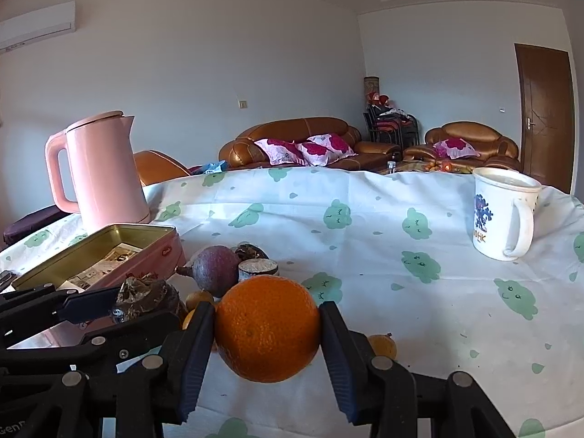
Q1. I need the width of the orange.
A1. 1.6 inches

Q2. Identify the one closer to the camera: the orange or the husked fruit at pixel (144,291).
A2. The orange

Q3. Now determine: the tin or the small yellow fruit at pixel (382,343), which is farther from the camera?
A3. The tin

Q4. Measure the straight-line distance from the tin at pixel (101,251) to the small yellow fruit at pixel (382,343).
A4. 15.6 inches

